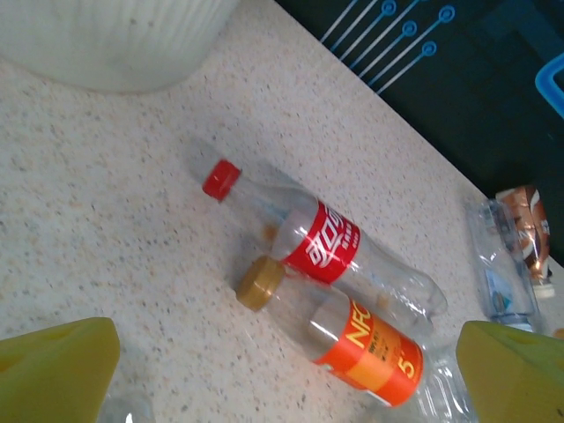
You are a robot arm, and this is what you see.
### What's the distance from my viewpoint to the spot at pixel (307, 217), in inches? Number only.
10.2

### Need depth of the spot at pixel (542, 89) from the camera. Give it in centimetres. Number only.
42.8

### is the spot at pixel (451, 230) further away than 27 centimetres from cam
Yes

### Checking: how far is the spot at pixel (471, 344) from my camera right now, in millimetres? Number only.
86

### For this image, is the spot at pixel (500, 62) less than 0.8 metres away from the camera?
Yes

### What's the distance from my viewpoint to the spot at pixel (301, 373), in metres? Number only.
0.275

